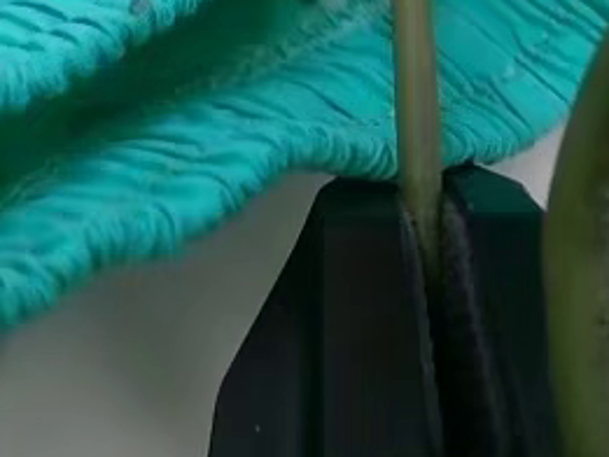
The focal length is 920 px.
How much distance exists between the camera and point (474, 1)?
0.324 ft

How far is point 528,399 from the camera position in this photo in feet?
0.209

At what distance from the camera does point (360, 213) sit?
7.4 centimetres

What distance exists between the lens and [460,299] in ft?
0.232

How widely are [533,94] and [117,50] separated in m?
0.046

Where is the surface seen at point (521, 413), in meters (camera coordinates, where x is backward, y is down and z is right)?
(-0.063, 0.012, 0.014)

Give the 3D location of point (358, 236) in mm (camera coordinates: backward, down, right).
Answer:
(-72, 0, 4)

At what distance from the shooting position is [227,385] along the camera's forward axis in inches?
2.63

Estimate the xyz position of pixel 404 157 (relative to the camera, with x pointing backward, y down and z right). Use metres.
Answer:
(-0.079, -0.006, 0.009)

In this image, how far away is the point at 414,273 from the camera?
0.231 feet

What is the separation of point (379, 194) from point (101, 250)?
23 millimetres

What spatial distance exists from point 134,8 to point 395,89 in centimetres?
2.4

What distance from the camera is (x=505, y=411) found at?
64mm

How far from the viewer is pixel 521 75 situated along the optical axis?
9.8 centimetres

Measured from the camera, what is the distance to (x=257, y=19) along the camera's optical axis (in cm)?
9.3
